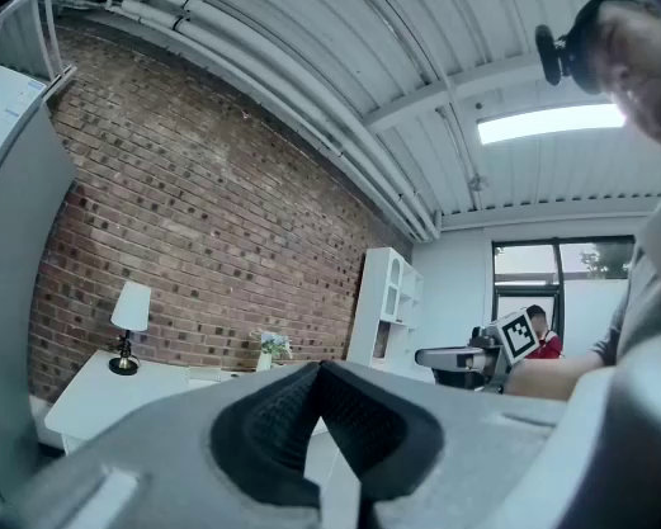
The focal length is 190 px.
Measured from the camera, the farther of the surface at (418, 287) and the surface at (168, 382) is the surface at (418, 287).
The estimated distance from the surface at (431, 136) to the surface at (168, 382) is 2555 millimetres.
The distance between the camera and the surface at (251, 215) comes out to 1125 millimetres.
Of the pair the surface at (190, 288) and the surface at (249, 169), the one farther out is the surface at (249, 169).
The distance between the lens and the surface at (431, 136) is 1507 millimetres.
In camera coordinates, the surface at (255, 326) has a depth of 1114 millimetres.
